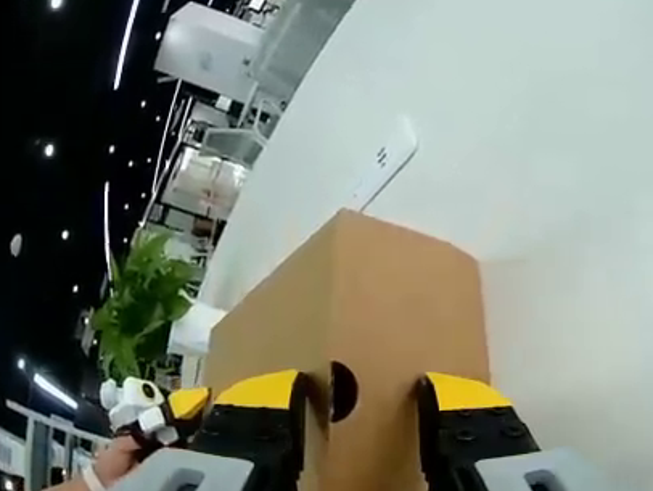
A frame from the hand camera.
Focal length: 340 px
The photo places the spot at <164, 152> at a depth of 536 centimetres.
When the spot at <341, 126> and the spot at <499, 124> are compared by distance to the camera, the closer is the spot at <499, 124>.
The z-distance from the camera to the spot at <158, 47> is 412 centimetres.
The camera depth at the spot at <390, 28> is 40 centimetres.
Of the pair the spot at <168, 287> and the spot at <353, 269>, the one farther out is the spot at <168, 287>.
